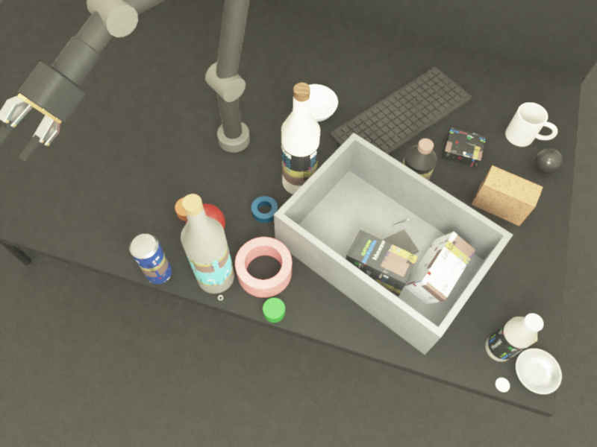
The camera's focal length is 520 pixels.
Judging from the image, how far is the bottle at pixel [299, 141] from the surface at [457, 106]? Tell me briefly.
Just about 50.1 centimeters.

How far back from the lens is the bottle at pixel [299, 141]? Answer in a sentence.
The camera is 100.3 centimeters from the bottle at pixel [299, 141].

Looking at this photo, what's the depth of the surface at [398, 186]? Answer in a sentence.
It's roughly 111.4 centimeters from the lens.

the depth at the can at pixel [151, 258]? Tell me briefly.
Roughly 95.9 centimeters.

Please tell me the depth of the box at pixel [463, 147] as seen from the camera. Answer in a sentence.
The depth is 120.3 centimeters.

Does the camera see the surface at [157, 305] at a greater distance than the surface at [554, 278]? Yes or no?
yes

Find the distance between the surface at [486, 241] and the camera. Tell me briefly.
Roughly 104.8 centimeters.

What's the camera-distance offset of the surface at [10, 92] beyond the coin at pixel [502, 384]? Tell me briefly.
Around 32.1 centimeters deeper.

